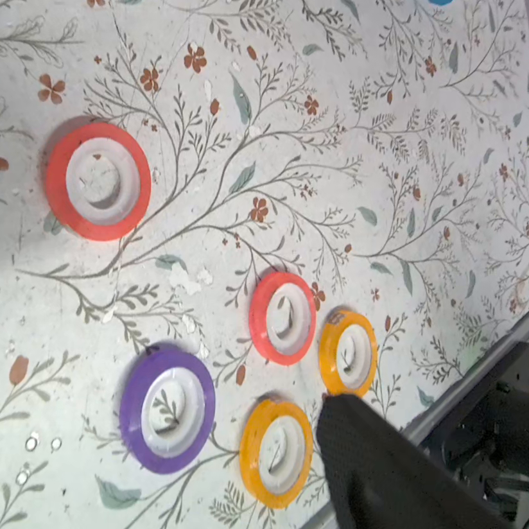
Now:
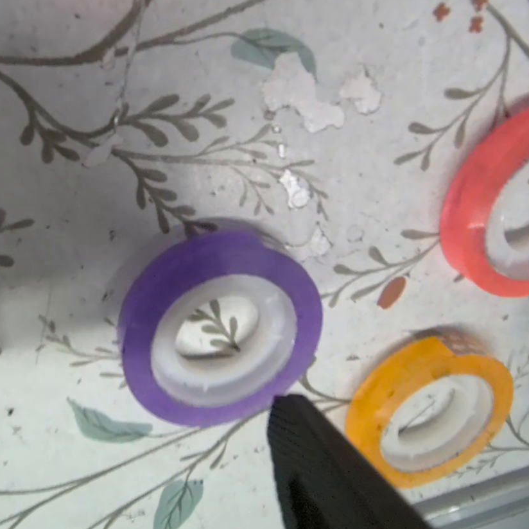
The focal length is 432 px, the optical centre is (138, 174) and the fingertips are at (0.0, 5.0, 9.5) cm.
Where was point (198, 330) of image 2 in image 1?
[158, 412]
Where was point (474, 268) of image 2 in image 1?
[270, 352]
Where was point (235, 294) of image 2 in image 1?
[173, 383]
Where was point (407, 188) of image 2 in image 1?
[232, 317]
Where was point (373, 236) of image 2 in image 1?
[225, 344]
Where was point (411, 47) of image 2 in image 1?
[218, 256]
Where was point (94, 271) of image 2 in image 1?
[107, 381]
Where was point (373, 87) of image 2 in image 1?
[209, 273]
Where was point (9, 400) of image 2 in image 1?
[63, 482]
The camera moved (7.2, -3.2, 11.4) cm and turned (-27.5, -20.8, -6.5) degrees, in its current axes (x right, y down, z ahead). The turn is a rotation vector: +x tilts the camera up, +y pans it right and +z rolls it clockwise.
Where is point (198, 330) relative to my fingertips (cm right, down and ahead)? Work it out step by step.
Same point in image 1: (158, 412)
Lens distortion: small, but non-square pixels can throw off triangulation
Depth: about 11.5 cm
Right of the camera: about 1.6 cm
Down from the camera: about 3.9 cm
From the fingertips = (right, down, depth) - fingertips = (1.6, 3.9, 11.5) - (0.0, 5.0, 9.5) = (1.6, -1.1, 2.0) cm
Between the fingers? no
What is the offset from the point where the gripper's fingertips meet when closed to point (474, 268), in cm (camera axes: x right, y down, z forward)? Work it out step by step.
Same point in image 1: (270, 352)
Lens distortion: small, but non-square pixels can throw off triangulation
Depth: about 12.1 cm
Right of the camera: about 9.5 cm
Down from the camera: about 2.5 cm
From the fingertips = (right, down, depth) - fingertips = (9.5, 2.5, 12.1) - (0.0, 5.0, 9.5) = (9.5, -2.5, 2.6) cm
Between the fingers? no
